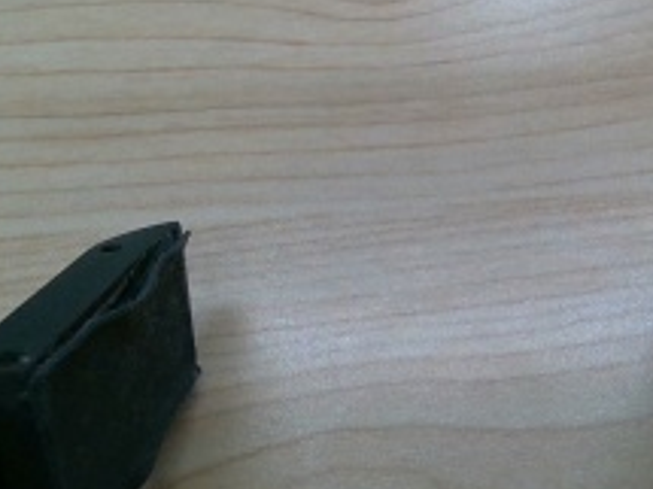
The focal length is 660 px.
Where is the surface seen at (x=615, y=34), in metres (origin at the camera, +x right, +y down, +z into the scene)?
(0.062, -0.045, 0.135)

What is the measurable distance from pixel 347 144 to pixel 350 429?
0.055 m

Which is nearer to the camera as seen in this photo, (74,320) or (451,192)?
(74,320)

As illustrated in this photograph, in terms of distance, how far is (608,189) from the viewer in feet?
0.393

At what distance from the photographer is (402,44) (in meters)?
0.141

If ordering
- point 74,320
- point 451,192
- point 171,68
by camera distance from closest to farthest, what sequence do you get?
point 74,320, point 451,192, point 171,68

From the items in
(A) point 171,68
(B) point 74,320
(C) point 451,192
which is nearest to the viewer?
(B) point 74,320

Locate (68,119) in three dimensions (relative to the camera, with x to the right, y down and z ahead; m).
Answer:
(-0.052, -0.025, 0.142)

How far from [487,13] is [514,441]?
3.59 inches

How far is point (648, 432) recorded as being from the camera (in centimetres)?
10.0

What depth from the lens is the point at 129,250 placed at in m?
0.087

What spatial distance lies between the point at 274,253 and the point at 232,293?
1.0 centimetres

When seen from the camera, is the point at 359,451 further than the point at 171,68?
No

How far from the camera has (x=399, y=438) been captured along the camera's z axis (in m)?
0.105

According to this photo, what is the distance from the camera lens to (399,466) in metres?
0.104

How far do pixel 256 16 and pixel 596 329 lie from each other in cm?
9.8

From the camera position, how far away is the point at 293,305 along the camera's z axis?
118mm

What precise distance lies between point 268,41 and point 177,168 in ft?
0.117

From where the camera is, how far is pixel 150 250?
0.291 feet

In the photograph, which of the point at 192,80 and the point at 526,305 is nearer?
the point at 526,305

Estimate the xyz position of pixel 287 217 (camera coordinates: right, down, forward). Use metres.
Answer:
(-0.007, -0.005, 0.126)

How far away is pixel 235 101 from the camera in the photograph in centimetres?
13.9
